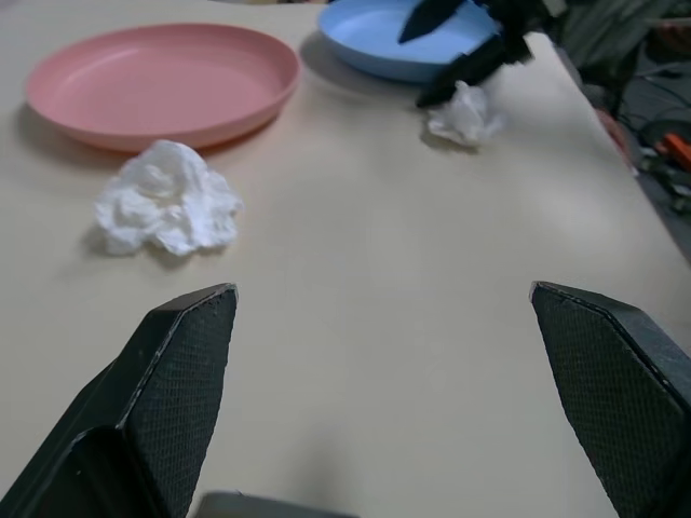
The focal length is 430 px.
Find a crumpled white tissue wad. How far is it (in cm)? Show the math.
Position in the image: (168, 199)
Opposite edges: (99, 196), (240, 201)
Size in the image = sqrt((240 - 99)^2 + (201 - 196)^2) = 141 px
Real size ≈ 7.1 cm
Depth = focal length * real size / size in the image = 430 * 7.1 / 141 = 21.7 cm
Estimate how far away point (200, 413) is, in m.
0.077
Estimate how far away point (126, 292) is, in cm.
20.1
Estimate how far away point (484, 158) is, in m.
0.291
